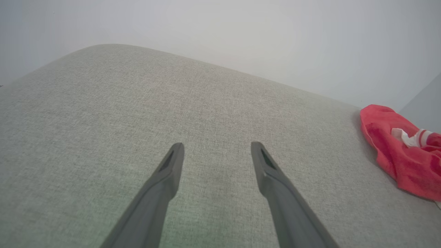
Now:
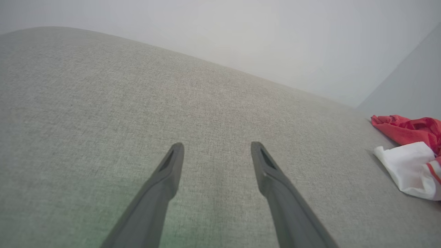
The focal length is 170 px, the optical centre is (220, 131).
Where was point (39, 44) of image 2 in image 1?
[107, 60]
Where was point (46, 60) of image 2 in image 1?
[117, 74]
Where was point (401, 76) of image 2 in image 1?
out of view
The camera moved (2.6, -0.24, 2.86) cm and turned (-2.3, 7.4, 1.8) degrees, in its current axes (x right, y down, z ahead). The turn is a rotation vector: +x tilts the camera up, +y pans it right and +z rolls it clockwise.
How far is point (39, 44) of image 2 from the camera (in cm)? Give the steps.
In image 1: (107, 60)
Lens distortion: too large to triangulate
Depth by eye ~ 22.6 cm
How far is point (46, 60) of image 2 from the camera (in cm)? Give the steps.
In image 1: (117, 74)
Lens distortion: too large to triangulate
Depth by eye ~ 19.9 cm
